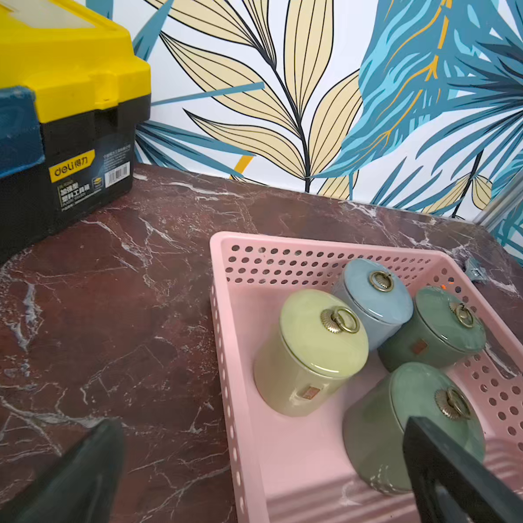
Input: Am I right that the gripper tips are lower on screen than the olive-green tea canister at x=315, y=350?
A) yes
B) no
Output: A) yes
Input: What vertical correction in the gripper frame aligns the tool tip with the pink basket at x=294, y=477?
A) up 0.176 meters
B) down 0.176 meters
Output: B) down 0.176 meters
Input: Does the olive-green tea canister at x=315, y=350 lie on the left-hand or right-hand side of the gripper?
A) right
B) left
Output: A) right
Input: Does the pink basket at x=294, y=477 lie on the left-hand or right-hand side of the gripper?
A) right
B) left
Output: A) right
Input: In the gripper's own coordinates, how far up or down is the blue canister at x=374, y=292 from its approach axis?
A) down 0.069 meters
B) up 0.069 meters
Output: A) down 0.069 meters
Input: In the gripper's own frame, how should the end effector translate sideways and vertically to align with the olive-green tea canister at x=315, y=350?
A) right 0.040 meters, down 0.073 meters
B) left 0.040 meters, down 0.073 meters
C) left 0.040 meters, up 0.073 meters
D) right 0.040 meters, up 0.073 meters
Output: A) right 0.040 meters, down 0.073 meters
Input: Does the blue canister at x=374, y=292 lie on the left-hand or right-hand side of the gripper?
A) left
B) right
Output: B) right
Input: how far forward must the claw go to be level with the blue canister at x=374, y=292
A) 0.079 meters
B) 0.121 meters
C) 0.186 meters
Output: C) 0.186 meters
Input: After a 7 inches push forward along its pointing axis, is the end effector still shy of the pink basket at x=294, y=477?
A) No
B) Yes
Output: A) No
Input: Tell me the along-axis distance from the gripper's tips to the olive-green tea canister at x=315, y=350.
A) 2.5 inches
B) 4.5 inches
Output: B) 4.5 inches
